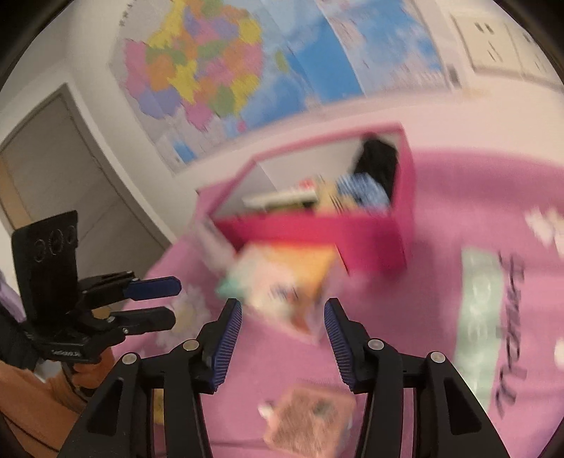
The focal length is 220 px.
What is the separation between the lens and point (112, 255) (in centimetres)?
112.8

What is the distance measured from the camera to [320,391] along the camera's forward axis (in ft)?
0.515

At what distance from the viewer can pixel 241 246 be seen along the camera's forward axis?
1.008 ft

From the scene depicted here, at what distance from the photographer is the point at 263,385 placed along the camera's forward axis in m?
0.189

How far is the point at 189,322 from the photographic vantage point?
30.9cm

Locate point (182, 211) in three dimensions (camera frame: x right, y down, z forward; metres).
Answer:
(-0.518, -0.182, 1.021)

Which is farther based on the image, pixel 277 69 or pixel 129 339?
pixel 129 339

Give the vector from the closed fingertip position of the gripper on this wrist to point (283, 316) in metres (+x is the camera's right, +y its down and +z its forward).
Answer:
(-0.001, 0.023, 0.051)

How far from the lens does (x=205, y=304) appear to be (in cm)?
32.1

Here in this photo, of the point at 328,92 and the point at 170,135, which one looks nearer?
the point at 328,92

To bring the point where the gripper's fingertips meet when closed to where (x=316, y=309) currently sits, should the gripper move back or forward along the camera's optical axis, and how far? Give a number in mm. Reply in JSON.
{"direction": "forward", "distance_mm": 61}

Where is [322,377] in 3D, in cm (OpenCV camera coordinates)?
(3.5, 11.9, 17.2)

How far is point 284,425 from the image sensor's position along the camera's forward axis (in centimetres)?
13.7

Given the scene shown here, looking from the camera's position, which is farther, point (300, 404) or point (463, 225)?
point (463, 225)

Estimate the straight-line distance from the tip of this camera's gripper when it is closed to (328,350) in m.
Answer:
0.096

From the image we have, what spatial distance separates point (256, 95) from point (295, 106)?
0.283ft

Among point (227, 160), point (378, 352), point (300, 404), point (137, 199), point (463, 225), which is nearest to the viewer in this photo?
point (378, 352)

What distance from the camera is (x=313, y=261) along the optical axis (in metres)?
0.212

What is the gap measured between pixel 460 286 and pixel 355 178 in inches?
6.69

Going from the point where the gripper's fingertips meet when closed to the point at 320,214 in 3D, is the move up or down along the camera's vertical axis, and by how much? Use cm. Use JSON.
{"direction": "up", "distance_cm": 6.5}

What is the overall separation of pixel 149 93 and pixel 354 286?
75.9cm

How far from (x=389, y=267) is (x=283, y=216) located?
0.393ft

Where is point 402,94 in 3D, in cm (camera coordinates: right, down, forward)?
(16.6, -21.3, 21.5)

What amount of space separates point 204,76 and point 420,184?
0.473m

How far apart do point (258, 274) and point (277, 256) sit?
29mm

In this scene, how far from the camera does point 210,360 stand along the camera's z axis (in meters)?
0.067

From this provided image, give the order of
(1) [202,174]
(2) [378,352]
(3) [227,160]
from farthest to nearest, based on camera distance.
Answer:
(1) [202,174] > (3) [227,160] > (2) [378,352]
